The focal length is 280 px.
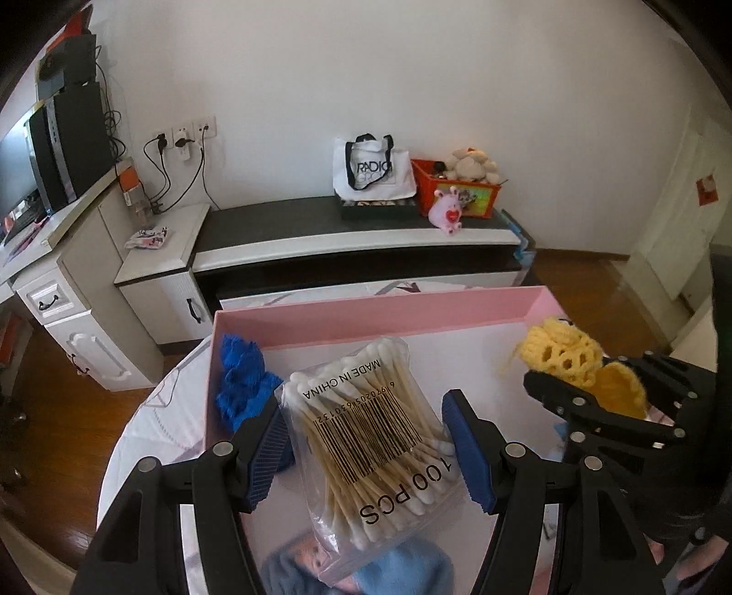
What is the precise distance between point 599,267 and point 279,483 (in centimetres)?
275.9

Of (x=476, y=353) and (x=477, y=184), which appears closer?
(x=476, y=353)

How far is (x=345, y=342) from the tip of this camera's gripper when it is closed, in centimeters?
11.0

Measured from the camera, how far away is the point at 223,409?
0.497ft

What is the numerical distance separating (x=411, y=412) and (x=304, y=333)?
0.135 meters

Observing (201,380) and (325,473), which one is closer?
(325,473)

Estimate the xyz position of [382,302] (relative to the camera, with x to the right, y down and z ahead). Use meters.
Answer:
(0.011, -0.014, 0.218)

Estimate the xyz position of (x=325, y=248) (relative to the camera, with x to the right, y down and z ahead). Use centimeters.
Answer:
(-13.2, -22.4, 85.0)

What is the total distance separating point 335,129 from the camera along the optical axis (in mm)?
870

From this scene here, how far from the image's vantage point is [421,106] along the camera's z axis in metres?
0.853

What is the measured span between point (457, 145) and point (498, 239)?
450mm

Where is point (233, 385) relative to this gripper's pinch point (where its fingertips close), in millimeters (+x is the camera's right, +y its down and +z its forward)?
(-83, 5, 27)

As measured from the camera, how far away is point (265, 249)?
0.830 meters

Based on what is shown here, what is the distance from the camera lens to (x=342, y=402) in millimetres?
107

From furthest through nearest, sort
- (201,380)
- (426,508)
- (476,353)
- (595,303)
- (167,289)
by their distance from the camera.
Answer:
(595,303)
(167,289)
(476,353)
(201,380)
(426,508)

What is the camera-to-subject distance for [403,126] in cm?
91.3

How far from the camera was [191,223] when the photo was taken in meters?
0.841

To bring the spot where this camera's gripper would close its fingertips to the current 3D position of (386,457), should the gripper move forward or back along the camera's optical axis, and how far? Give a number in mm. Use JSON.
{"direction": "back", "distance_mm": 35}

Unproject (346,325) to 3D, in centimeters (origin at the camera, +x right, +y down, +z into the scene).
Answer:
(-1.8, 0.4, 22.6)

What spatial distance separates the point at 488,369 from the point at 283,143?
1.023m

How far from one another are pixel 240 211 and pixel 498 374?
3.505ft

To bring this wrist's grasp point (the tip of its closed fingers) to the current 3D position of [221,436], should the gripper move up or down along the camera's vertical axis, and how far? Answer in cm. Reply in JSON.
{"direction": "down", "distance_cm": 3.9}

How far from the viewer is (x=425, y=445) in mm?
100

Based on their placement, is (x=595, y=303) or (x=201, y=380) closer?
(x=201, y=380)

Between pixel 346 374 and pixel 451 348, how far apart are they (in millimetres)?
156

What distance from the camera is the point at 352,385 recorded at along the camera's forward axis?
4.44 inches

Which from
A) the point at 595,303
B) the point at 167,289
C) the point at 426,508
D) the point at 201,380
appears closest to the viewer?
the point at 426,508
